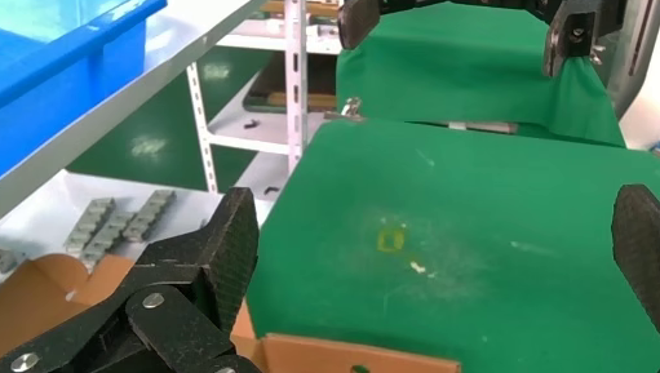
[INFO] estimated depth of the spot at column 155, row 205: 91 cm
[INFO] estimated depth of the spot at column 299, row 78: 79 cm
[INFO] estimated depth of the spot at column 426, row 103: 135 cm
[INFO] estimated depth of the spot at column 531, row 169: 79 cm
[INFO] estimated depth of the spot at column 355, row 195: 75 cm
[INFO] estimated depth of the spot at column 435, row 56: 127 cm
